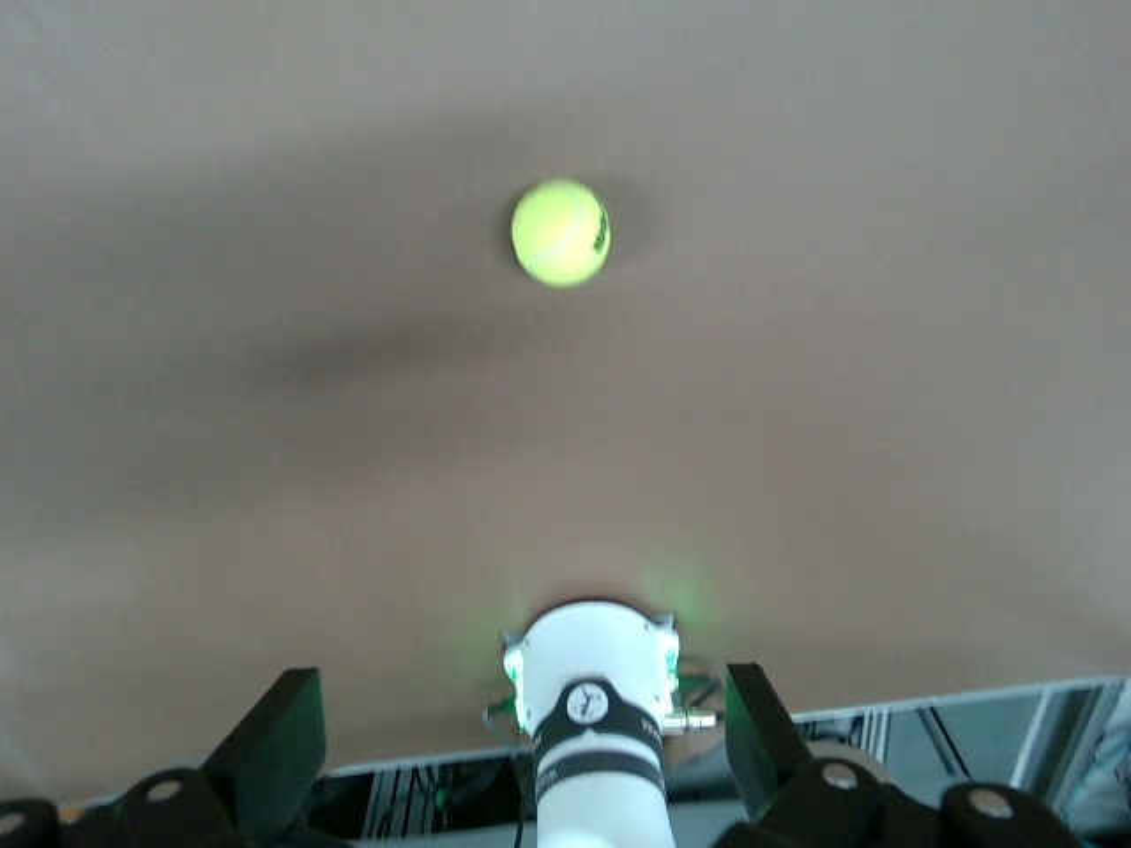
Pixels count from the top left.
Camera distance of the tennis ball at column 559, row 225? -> Around 17.4 inches
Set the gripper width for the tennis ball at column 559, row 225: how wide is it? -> Around 2.5 inches
